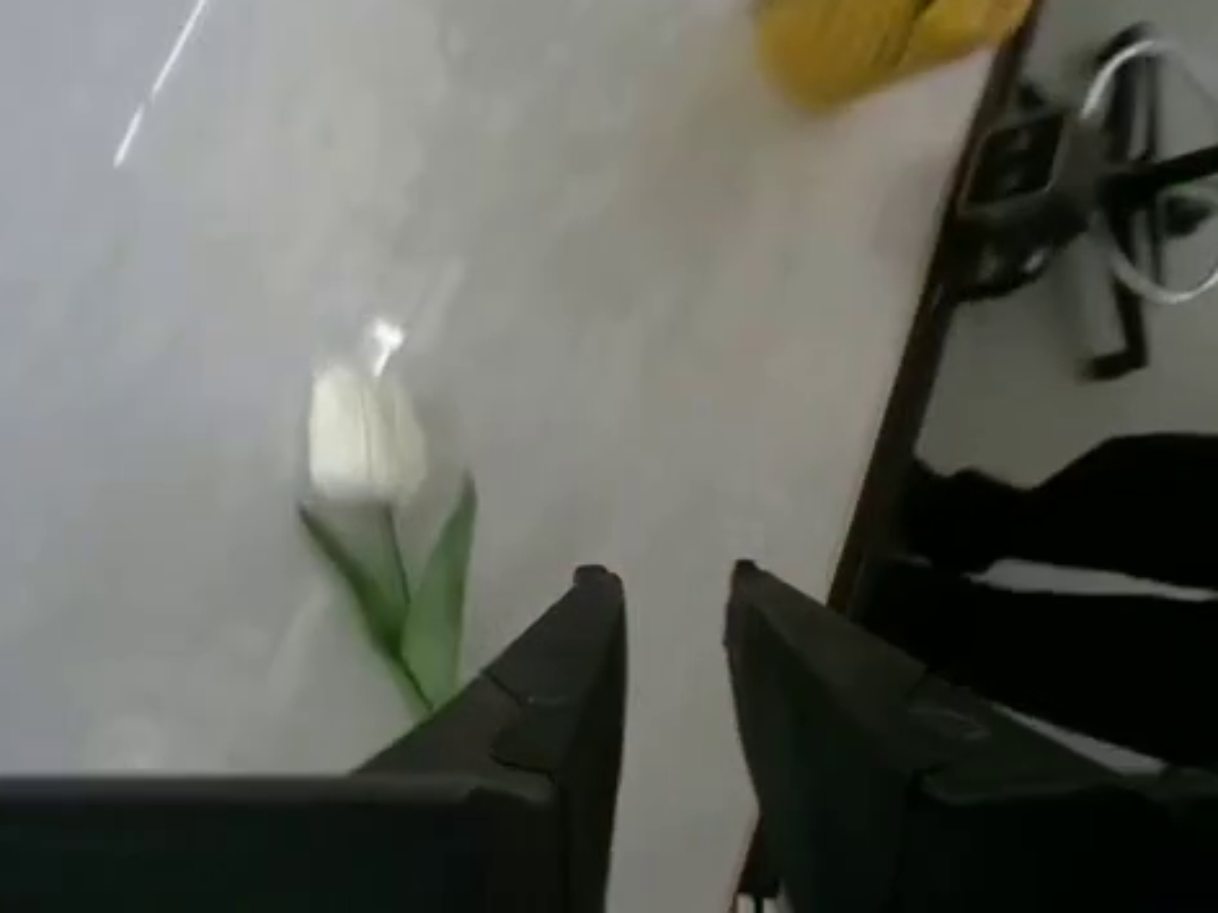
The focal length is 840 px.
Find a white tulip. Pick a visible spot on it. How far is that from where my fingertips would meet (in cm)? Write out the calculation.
Where the fingertips would meet: at (683, 602), depth ≈ 11.0 cm
White tulip: at (367, 439), depth ≈ 26.7 cm
Forward = object depth - fingertip depth = 26.7 - 11.0 = 15.7 cm
Right of the fingertips ≈ -8.6 cm
Down from the fingertips ≈ -2.4 cm
Straight-line distance = √(forward² + right² + down²) = √(15.7² + (-8.6)² + (-2.4)²) = 18.1 cm
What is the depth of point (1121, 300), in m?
1.591
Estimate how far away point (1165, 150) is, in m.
1.558
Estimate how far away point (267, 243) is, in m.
0.253
